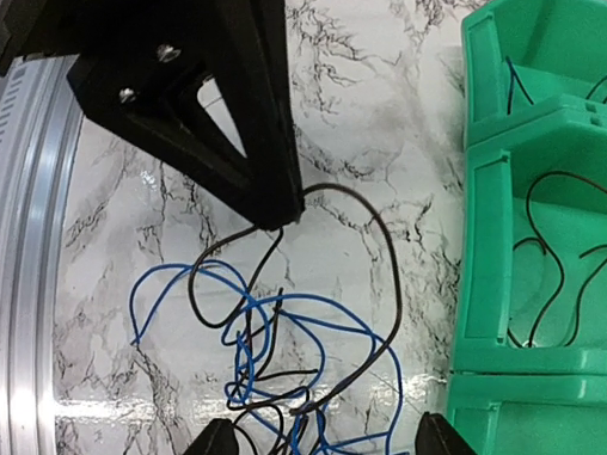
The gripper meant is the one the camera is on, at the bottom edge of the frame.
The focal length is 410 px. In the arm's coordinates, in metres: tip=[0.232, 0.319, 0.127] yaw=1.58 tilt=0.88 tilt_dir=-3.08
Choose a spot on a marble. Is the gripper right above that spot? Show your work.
Marble: at (374, 14)
Going straight down, the gripper lands at: (341, 420)
Error right in the image ≈ 0.039 m
Error up in the image ≈ 0.301 m
Image right, in the arm's axes = (cos(yaw), sin(yaw)) = (cos(1.58), sin(1.58)) = (-0.009, 1.000)
Image up, in the arm's axes = (-sin(yaw), cos(yaw)) = (-1.000, -0.009)
Move = error right × image right + error up × image up = 0.039 × (-0.009, 1.000) + 0.301 × (-1.000, -0.009) = (-0.301, 0.036) m
Goal = tip + move = (0.232, 0.319) + (-0.301, 0.036) = (-0.069, 0.355) m
Distance to move = √((-0.301)² + 0.036²) = 0.303 m
Lined up (within 0.02 m)? 0.303 ≥ 0.02, so no
